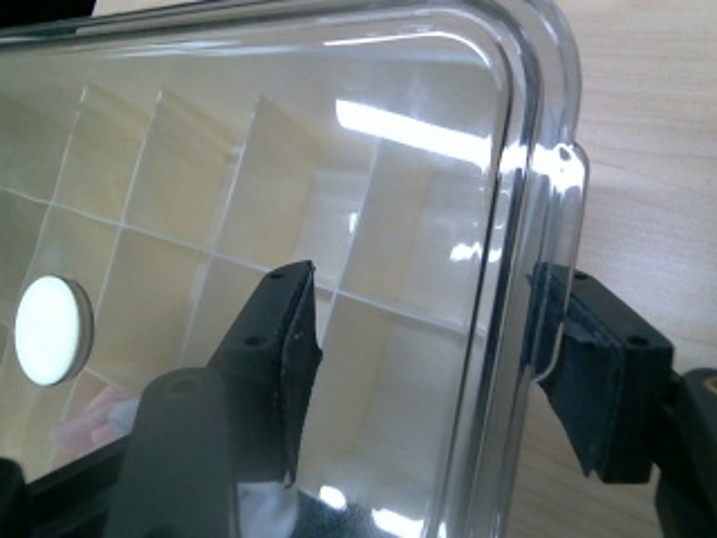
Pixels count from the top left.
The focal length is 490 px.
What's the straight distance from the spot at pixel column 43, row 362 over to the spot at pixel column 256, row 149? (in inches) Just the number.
4.1

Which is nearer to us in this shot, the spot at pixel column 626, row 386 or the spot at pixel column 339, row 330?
spot at pixel column 626, row 386

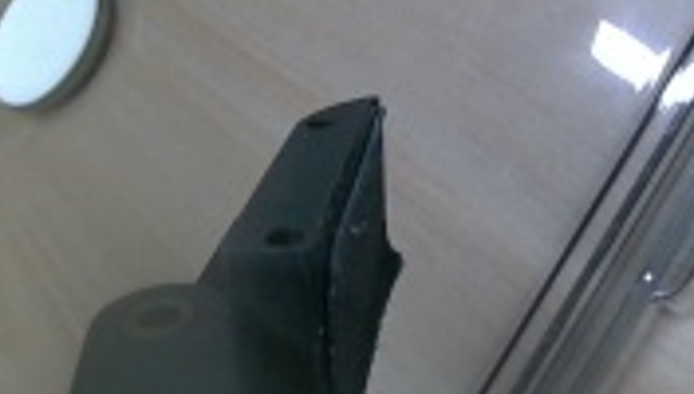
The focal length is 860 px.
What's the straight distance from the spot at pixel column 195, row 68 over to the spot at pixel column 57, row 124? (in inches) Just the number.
1.6

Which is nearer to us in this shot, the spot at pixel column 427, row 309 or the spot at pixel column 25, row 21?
spot at pixel column 427, row 309

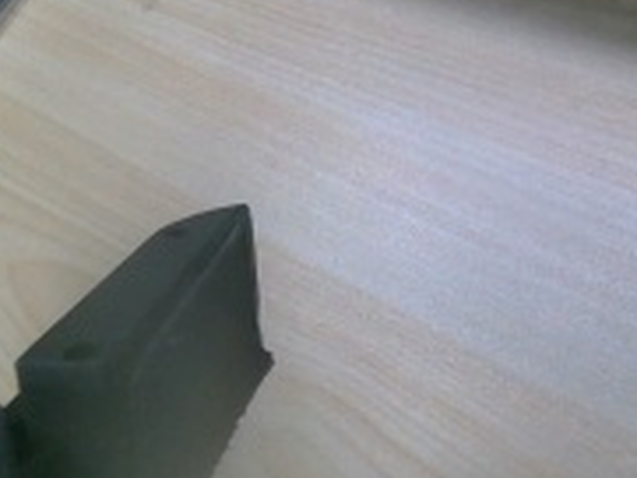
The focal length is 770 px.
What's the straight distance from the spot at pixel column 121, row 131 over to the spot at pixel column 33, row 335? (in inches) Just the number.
2.2

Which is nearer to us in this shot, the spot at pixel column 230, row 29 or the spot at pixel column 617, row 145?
spot at pixel column 617, row 145

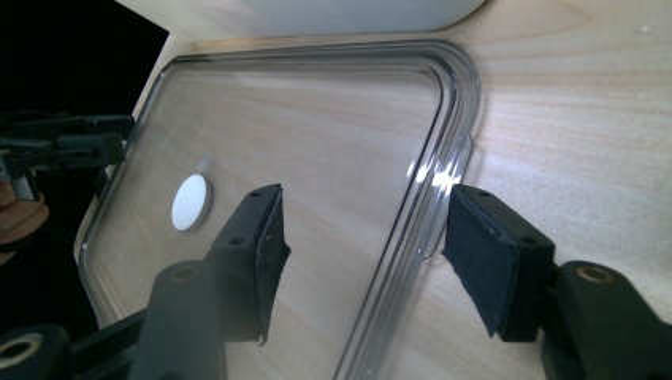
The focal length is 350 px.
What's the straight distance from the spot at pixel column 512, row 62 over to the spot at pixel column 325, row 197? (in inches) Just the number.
3.3

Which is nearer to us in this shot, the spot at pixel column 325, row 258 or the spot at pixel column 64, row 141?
spot at pixel column 325, row 258

